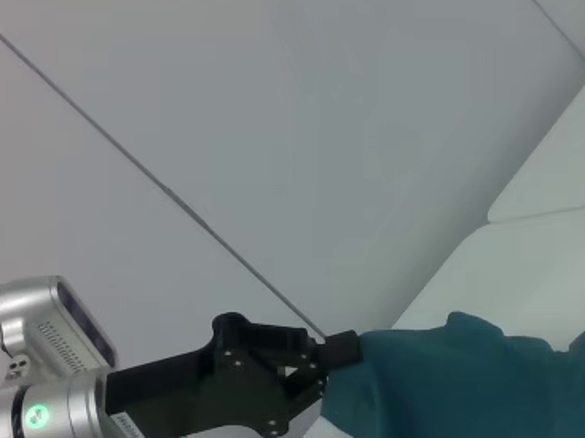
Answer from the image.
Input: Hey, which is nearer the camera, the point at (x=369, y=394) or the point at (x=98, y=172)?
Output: The point at (x=369, y=394).
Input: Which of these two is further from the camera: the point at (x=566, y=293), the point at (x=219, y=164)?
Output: The point at (x=219, y=164).
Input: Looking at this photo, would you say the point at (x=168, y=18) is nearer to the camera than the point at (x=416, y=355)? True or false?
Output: False.
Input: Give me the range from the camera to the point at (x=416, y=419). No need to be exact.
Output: Approximately 543 millimetres.
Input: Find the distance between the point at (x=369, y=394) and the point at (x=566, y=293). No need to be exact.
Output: Approximately 181 millimetres.
